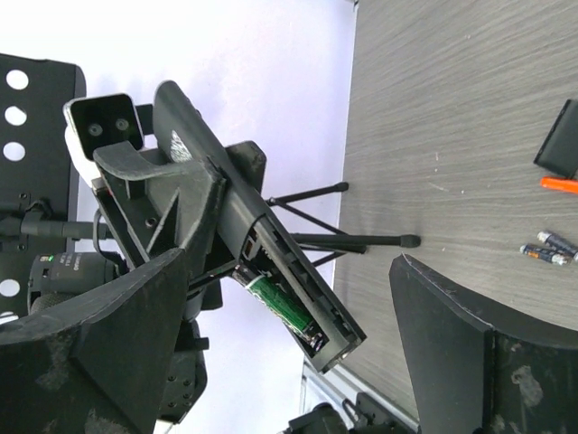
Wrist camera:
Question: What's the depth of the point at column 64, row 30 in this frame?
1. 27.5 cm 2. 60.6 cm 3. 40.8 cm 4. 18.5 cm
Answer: 2

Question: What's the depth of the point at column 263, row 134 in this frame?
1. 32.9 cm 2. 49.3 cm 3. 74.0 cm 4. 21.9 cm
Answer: 3

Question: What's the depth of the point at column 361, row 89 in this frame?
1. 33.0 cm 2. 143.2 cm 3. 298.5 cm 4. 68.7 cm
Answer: 4

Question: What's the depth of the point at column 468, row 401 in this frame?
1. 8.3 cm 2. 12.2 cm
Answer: 1

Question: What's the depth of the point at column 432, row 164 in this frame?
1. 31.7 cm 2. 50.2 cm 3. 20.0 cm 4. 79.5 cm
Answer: 2

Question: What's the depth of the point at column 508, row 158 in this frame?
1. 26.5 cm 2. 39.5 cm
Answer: 2

